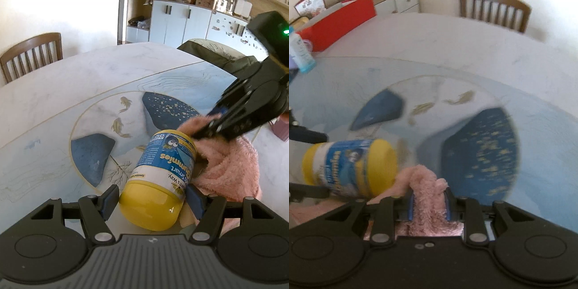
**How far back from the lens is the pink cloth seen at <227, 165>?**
around 6.4 inches

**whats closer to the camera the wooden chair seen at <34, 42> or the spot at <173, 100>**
the spot at <173, 100>

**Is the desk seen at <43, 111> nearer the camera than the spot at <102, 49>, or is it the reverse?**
the desk seen at <43, 111>

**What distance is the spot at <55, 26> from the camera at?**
around 32.5 inches

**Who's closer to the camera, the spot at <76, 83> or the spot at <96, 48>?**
the spot at <76, 83>

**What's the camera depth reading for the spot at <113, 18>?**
around 42.7 inches

